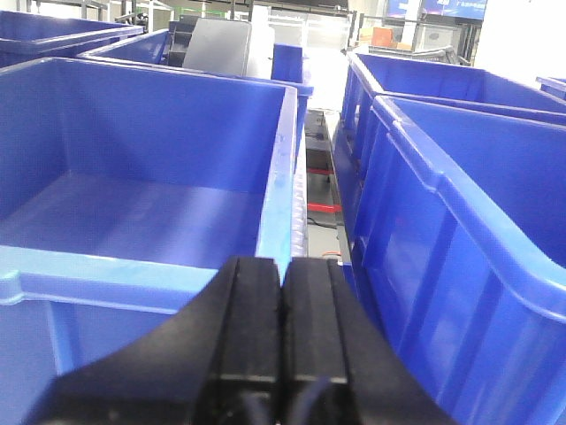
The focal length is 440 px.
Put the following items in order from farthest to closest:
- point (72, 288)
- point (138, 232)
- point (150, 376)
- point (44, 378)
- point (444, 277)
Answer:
point (138, 232) > point (444, 277) > point (44, 378) > point (72, 288) > point (150, 376)

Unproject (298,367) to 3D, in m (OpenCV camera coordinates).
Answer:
(0.004, 0.030, 0.075)

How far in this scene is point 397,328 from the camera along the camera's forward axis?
14.67 inches

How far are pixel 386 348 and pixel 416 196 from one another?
29.4cm

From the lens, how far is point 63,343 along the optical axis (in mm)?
188

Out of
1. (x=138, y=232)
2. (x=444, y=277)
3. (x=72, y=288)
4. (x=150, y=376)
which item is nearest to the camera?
(x=150, y=376)

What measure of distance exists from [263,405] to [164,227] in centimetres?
48.2

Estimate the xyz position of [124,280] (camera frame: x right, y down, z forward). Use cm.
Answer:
(-5.9, 3.5, 17.5)

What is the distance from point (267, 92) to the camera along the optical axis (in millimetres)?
577

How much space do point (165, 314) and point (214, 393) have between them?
0.113 m

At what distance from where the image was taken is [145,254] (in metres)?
0.502

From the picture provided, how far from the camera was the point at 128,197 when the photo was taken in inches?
22.69

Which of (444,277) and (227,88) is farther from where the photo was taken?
(227,88)

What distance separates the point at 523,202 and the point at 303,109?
32.2 cm

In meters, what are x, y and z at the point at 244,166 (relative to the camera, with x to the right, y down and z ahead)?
(-0.040, -0.038, 0.616)

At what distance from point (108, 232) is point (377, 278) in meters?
0.306

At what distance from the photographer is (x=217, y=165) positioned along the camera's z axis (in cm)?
61.2

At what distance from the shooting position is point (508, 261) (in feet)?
0.655

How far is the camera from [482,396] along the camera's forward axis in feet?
0.755

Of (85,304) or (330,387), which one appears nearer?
(330,387)

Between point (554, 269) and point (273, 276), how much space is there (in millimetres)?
153

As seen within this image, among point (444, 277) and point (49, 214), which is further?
point (49, 214)

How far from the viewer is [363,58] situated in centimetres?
94.3
